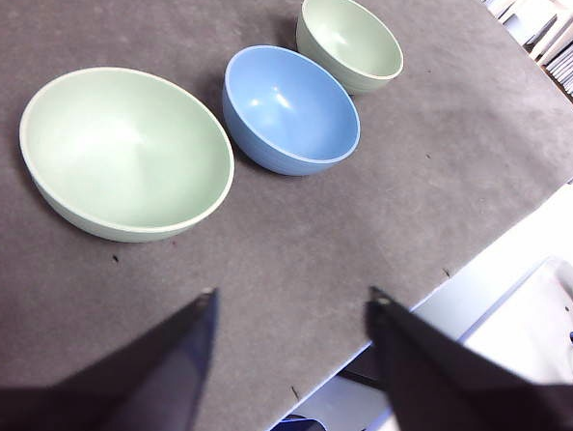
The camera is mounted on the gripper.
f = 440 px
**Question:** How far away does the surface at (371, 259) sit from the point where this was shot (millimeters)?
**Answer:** 423 millimeters

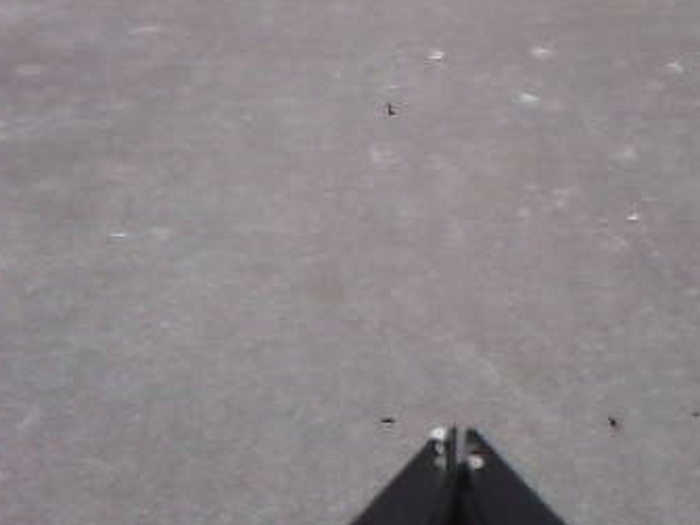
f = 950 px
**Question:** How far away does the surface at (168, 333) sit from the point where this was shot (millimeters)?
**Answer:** 360 millimeters

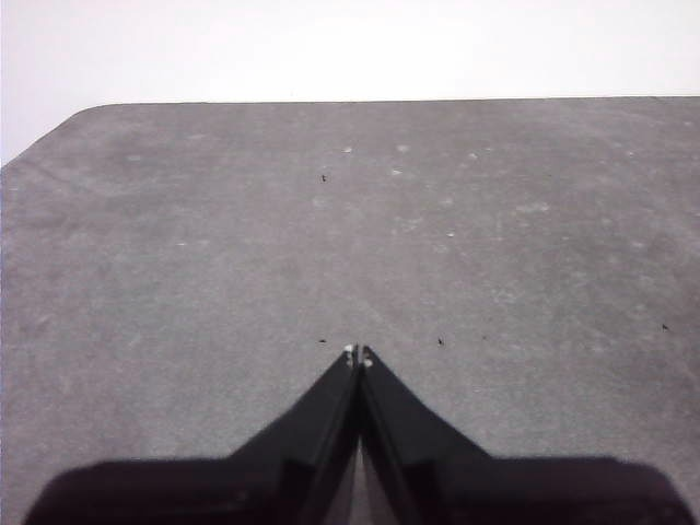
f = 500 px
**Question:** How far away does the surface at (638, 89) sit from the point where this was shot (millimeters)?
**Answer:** 750 millimeters

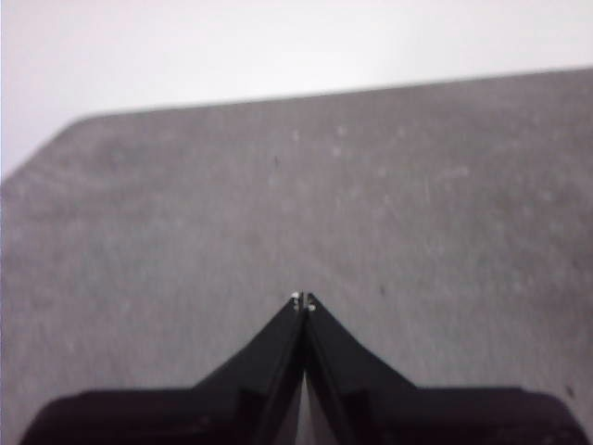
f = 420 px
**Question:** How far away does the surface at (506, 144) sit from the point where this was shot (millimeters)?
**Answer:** 511 millimeters

